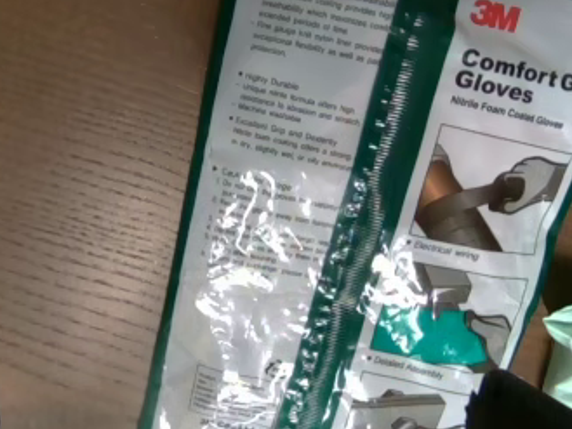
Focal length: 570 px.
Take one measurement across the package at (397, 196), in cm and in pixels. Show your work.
True span ≈ 12.9 cm
Opposite edges: (193, 156), (556, 227)
Span in pixels = √((556 − 193)² + (227 − 156)²) = 370 px
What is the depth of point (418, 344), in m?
0.20
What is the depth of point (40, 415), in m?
0.24
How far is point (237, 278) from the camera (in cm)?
20.6
